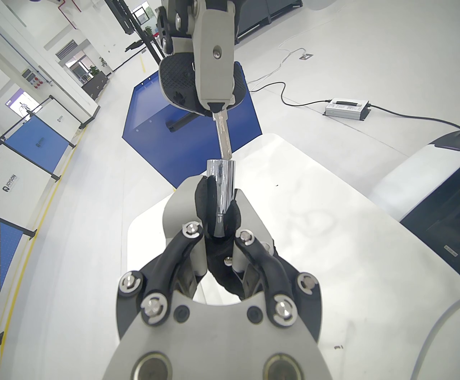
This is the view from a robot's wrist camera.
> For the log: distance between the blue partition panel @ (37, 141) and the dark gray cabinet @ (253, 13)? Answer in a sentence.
The real-world distance between the blue partition panel @ (37, 141) and the dark gray cabinet @ (253, 13) is approximately 507.5 centimetres.
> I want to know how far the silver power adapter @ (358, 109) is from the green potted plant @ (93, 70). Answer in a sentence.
distance from the silver power adapter @ (358, 109) to the green potted plant @ (93, 70) is roughly 764.6 centimetres
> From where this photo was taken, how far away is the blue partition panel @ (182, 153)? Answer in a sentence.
In camera coordinates, the blue partition panel @ (182, 153) has a depth of 59.7 centimetres.
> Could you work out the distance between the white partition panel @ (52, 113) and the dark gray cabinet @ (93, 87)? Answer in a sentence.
The dark gray cabinet @ (93, 87) lies at a distance from the white partition panel @ (52, 113) of about 217.4 centimetres.
